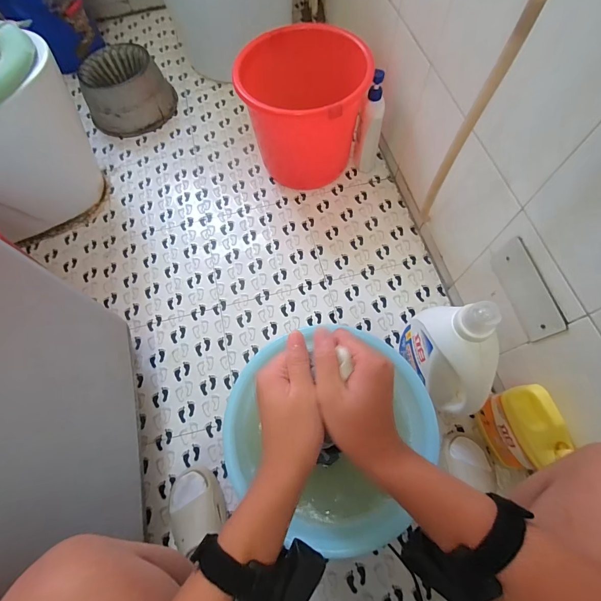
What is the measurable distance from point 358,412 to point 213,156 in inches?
43.19

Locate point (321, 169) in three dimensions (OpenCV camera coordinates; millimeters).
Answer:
(64, -402, 1028)

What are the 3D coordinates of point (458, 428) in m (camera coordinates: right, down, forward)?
(0.371, 0.301, 0.796)

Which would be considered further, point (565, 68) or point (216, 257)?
point (216, 257)

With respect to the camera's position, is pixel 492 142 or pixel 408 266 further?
pixel 408 266

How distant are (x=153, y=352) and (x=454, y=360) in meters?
0.72

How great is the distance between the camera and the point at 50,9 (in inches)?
44.78

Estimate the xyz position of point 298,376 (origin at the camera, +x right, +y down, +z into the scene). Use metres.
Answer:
(-0.002, 0.069, 0.307)

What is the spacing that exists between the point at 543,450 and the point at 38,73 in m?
1.31

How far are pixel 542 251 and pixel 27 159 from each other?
119.2cm

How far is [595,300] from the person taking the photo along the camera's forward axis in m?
0.50

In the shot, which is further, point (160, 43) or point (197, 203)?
point (160, 43)

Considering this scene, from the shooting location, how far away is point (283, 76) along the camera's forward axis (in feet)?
3.10

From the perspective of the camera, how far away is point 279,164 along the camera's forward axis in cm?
101.6

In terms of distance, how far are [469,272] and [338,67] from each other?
0.61 metres

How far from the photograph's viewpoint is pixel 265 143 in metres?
0.96

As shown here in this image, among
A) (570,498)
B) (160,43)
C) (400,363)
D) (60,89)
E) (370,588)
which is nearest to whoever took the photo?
(570,498)

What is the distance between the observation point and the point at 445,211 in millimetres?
830

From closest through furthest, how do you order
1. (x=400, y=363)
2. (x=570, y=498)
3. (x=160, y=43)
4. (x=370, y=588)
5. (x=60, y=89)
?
(x=570, y=498) → (x=400, y=363) → (x=370, y=588) → (x=60, y=89) → (x=160, y=43)

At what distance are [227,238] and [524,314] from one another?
2.531 ft

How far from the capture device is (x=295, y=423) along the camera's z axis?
0.950ft

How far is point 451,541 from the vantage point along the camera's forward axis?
0.875 feet

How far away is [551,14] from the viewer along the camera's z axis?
16.93 inches
